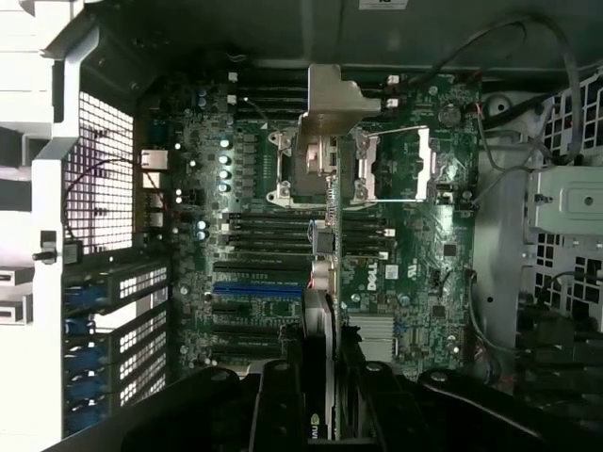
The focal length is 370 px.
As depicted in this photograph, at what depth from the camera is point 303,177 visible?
1.133 feet

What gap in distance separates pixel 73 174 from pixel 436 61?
11.75 inches

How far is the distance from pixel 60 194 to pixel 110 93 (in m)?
0.104

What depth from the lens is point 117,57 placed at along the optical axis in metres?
0.250

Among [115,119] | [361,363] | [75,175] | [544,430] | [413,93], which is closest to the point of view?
[544,430]

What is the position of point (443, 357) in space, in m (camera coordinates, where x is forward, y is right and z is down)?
(0.349, 0.135, 0.120)

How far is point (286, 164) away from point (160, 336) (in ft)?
0.647

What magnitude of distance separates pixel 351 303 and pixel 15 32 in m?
0.436

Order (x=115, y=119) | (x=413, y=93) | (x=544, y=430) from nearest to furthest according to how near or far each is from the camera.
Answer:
(x=544, y=430) → (x=115, y=119) → (x=413, y=93)

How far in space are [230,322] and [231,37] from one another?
0.252 m

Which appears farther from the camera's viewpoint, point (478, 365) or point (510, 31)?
point (478, 365)

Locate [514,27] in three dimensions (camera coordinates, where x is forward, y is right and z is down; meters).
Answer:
(0.252, 0.148, -0.140)

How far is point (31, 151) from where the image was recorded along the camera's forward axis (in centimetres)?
33.2

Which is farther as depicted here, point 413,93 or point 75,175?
point 413,93

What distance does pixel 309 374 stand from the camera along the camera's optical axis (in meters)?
0.132

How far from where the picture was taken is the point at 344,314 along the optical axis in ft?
1.153

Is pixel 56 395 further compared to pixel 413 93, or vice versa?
pixel 413 93

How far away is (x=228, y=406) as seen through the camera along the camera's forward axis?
0.095 metres

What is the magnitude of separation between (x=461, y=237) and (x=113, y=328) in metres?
0.302

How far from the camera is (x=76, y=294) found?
236 millimetres

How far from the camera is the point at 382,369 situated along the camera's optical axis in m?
0.107

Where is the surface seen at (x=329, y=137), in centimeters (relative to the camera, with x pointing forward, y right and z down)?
(13.9, 1.1, -3.5)

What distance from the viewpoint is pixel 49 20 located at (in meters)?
0.207
